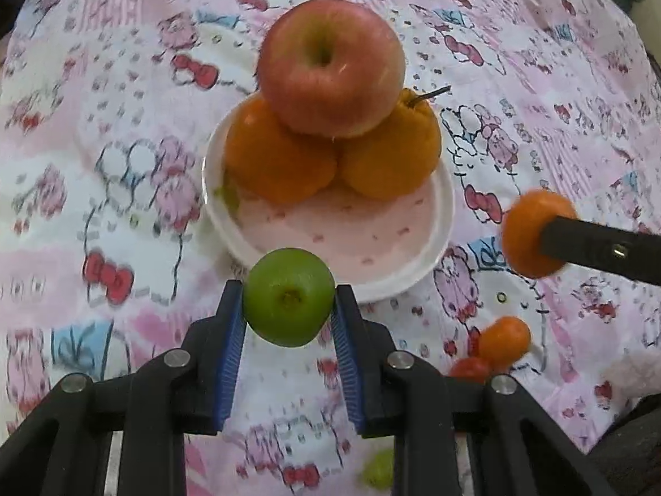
Query: If they were exactly equal in size, which would fill less of the frame: the red apple at (330, 65) or the small green fruit at (289, 290)? Return JSON.
Result: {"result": "the red apple"}
Query: If an opening were sized for the small green fruit at (289, 290) but the red apple at (330, 65) needed to pass through, would it be too narrow or too wide? Return JSON.
Result: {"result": "too narrow"}
